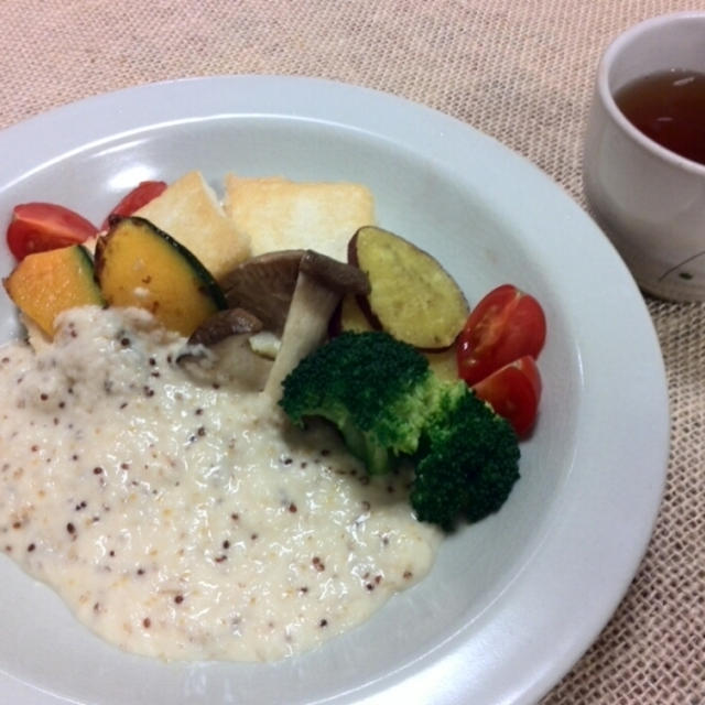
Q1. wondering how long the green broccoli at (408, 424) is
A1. approx. 66mm

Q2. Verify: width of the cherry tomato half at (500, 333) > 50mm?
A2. no

